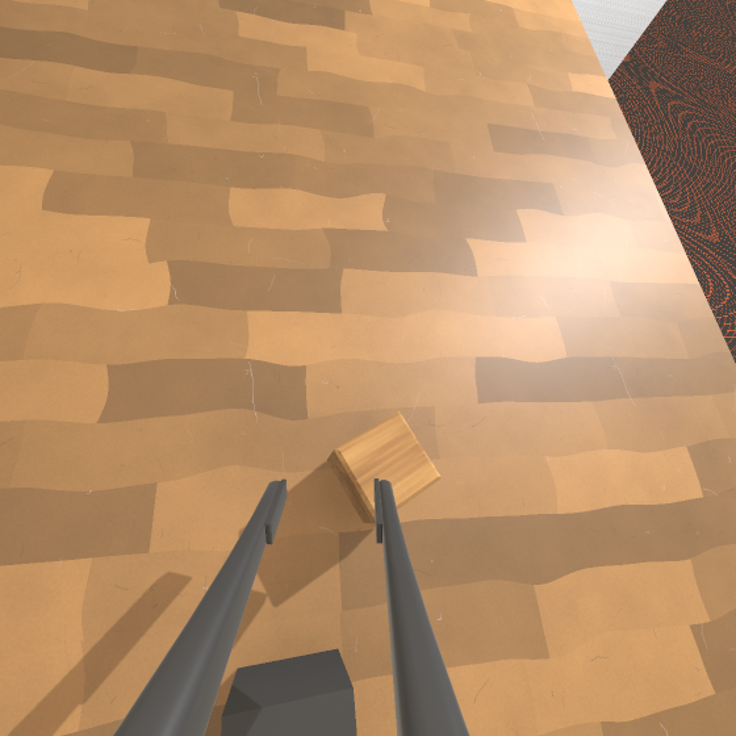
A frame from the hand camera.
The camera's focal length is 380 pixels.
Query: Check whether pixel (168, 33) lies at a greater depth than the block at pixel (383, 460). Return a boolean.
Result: True
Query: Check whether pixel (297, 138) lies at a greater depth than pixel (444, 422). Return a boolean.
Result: True
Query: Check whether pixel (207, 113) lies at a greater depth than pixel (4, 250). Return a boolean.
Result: True
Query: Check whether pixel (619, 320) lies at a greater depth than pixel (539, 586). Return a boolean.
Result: True
